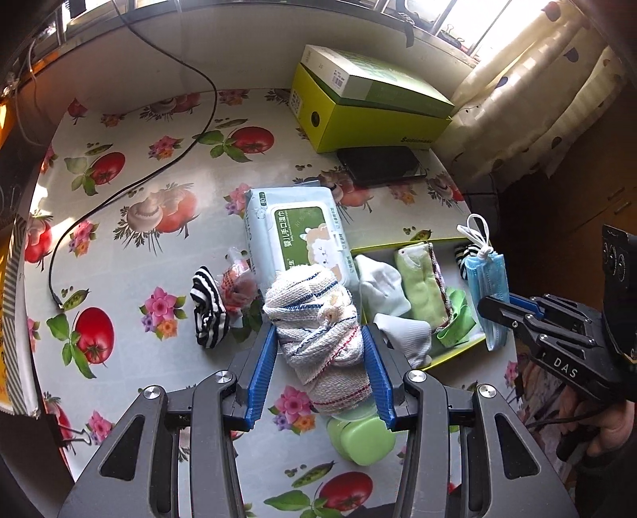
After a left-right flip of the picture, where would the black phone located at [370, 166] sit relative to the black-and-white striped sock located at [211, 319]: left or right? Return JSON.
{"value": "left"}
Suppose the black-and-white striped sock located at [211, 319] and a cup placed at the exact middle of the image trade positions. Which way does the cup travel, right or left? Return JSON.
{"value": "left"}
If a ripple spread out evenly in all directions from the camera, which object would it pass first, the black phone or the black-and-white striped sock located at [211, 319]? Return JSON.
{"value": "the black-and-white striped sock"}
